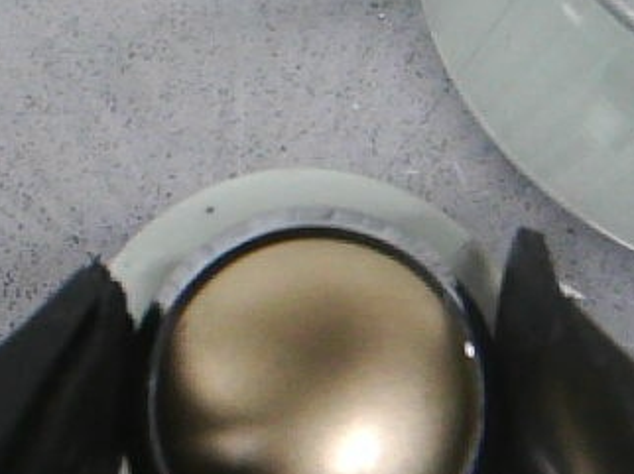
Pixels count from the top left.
From where the picture was taken, the pot at x=568, y=115 is about 258 millimeters away.
Pixel x=384, y=290 lies at roughly 111 millimeters from the camera.
The distance from the camera to pixel x=550, y=156 is 282 millimeters.
Ranking pixel x=36, y=258 and pixel x=235, y=414 by depth, the farther comes out as pixel x=36, y=258.
Of the two, pixel x=627, y=288 and pixel x=396, y=325, the farther is pixel x=627, y=288.
Pixel x=560, y=435 sits 98 millimeters from the camera.
From the pot at x=568, y=115 to pixel x=396, y=325 it is 164 millimeters.
